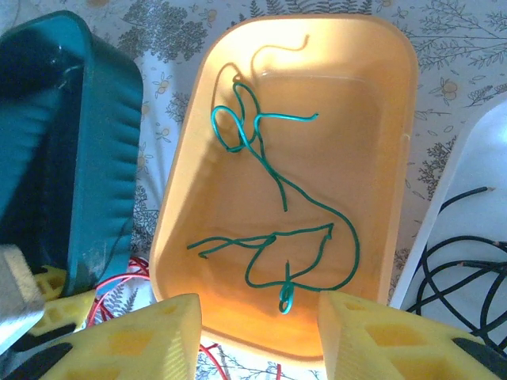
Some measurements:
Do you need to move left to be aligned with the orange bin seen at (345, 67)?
Nope.
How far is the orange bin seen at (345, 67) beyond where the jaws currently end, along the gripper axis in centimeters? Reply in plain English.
Roughly 20.6 centimetres.
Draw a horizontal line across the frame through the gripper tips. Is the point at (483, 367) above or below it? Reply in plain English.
The point at (483, 367) appears below the gripper tips in the frame.
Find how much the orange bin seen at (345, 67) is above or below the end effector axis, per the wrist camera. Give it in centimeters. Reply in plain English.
Looks like 5.5 centimetres up.
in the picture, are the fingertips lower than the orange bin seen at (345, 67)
Yep.
